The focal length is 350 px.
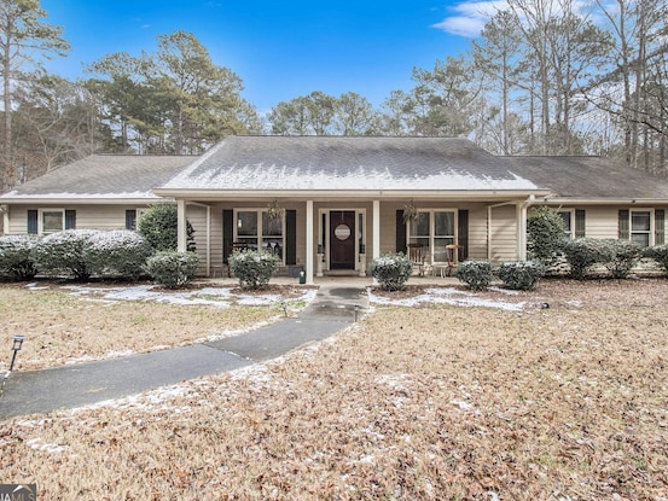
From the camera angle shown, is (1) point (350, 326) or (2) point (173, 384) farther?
(1) point (350, 326)

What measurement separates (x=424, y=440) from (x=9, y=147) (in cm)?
2417

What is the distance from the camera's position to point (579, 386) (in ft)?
11.0

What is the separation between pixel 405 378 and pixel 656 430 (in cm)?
200

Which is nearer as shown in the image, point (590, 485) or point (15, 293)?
point (590, 485)

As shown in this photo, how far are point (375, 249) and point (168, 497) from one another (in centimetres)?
780

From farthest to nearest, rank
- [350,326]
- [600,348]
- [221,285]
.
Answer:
[221,285] > [350,326] > [600,348]

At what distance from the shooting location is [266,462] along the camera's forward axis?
7.35ft

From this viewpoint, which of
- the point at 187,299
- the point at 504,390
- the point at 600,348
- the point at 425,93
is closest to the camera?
the point at 504,390

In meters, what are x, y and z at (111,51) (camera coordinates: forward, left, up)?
(22.16, 13.67, 12.29)

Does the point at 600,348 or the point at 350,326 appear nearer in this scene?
the point at 600,348

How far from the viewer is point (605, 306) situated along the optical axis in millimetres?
7265

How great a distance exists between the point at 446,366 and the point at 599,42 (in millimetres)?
19911

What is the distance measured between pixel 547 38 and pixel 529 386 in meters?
19.3

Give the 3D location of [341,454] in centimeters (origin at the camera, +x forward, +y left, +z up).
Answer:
(233, -5, -136)

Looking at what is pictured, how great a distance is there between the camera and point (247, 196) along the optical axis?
30.7ft

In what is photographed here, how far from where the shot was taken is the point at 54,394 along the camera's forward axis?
3.23 metres

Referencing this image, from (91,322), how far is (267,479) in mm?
5347

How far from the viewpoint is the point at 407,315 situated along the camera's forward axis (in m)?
6.51

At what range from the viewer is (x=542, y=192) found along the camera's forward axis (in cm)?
912

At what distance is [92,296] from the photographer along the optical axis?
8.48 metres

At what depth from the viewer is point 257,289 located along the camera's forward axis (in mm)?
9171

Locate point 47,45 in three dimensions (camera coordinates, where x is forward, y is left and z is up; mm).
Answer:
(18448, 14568, 10474)
